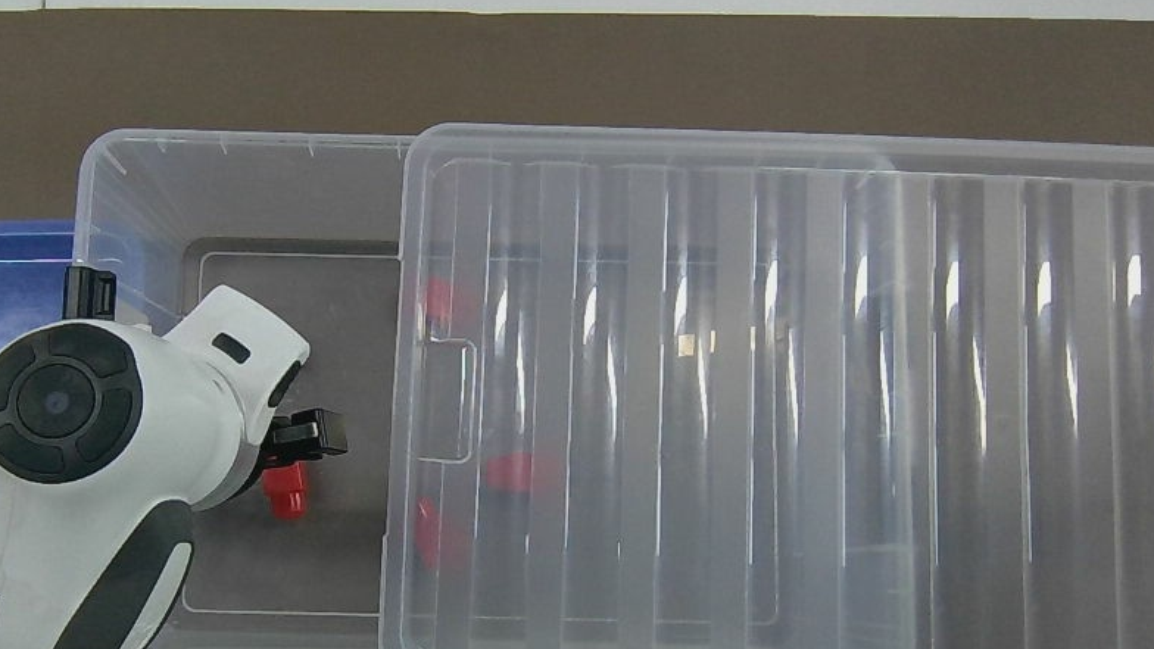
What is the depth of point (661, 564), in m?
0.669
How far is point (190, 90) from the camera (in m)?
0.890
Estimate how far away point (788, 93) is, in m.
0.891
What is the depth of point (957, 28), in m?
0.894
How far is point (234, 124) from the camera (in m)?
0.887
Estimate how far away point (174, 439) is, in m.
0.450
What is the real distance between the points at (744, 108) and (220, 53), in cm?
46.5
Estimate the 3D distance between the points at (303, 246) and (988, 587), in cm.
59.2
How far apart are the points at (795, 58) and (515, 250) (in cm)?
31.4
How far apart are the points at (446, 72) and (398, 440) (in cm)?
39.6
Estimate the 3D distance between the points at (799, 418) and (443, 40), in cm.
46.8
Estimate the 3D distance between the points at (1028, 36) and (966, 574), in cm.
52.8
